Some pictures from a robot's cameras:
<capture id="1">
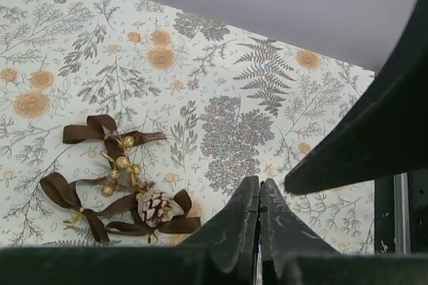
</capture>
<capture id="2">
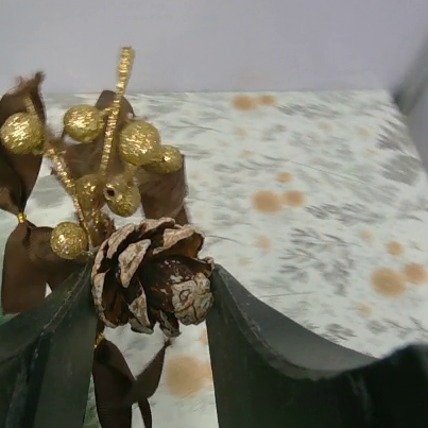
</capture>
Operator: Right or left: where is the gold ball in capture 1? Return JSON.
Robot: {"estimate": "left"}
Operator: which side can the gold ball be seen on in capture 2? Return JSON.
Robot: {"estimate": "left"}
